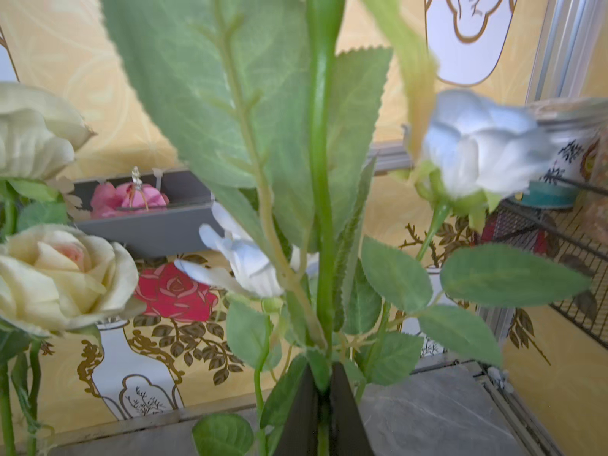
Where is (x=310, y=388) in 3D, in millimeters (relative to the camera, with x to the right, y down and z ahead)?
(2, 47, 80)

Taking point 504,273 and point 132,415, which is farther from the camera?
point 132,415

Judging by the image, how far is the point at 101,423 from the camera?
0.495 metres

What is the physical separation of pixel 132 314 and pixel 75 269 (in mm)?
51

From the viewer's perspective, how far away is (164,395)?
48.5cm

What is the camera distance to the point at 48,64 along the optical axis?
11.43 inches

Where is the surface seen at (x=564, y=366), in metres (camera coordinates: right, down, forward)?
(0.383, 0.191, 0.351)

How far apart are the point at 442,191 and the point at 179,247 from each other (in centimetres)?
19.2

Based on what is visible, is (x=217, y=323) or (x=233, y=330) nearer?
(x=233, y=330)

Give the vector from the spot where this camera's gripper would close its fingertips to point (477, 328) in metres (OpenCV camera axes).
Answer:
(0.098, 0.005, 0.052)

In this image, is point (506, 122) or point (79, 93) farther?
point (79, 93)

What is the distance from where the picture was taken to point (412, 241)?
414 millimetres

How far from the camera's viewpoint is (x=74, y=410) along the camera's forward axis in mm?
476

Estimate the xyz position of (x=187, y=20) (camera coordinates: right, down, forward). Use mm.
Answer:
(-22, -37, 51)

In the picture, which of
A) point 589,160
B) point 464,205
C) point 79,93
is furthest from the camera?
point 79,93

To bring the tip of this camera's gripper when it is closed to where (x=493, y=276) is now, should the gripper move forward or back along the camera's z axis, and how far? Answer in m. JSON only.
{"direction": "forward", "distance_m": 0.033}

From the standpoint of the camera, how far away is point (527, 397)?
0.414 m

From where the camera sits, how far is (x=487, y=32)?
1.006ft

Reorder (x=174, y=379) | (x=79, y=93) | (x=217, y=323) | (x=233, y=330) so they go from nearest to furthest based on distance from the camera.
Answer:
(x=233, y=330) < (x=79, y=93) < (x=217, y=323) < (x=174, y=379)

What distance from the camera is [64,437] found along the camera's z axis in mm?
484

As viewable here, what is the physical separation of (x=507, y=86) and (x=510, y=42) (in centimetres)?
4.8

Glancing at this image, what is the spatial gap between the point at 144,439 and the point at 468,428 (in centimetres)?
55.4

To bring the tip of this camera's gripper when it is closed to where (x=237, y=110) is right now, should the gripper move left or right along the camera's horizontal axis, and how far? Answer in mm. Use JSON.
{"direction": "left", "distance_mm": 21}

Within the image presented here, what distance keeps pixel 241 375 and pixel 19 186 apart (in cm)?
42.5

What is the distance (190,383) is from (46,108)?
457 mm

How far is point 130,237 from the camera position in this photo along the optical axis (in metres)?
0.202

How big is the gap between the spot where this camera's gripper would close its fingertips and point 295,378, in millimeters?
43
